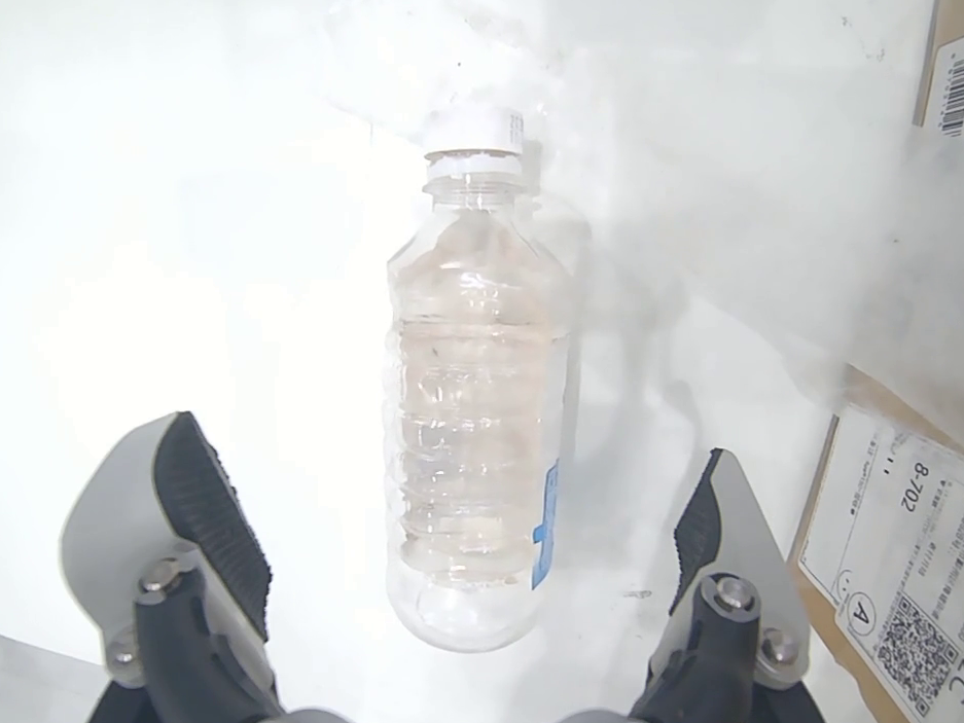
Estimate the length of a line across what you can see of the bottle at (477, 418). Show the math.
Real size ≈ 17.5 cm
Opposite edges: (476, 651), (480, 108)
Size in pixels = √((480 − 476)² + (651 − 108)²) = 543 px
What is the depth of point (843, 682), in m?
0.24
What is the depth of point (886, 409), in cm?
16.4
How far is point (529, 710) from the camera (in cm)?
27.3
